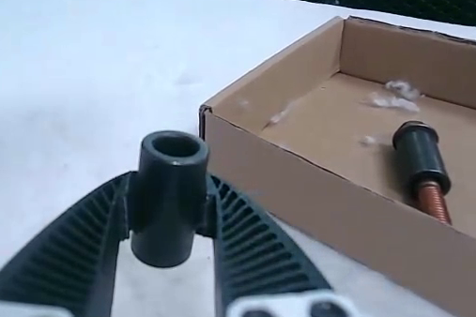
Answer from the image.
For a two-finger grasp, how wide is the sleeve @ (171, 177)? Reply in plain English.
The real-world width of the sleeve @ (171, 177) is close to 2.5 centimeters.

How much does the sleeve @ (171, 177) measure along its longest side? Reply in plain English.
In the real world, the longest dimension of the sleeve @ (171, 177) is about 4.1 centimeters.

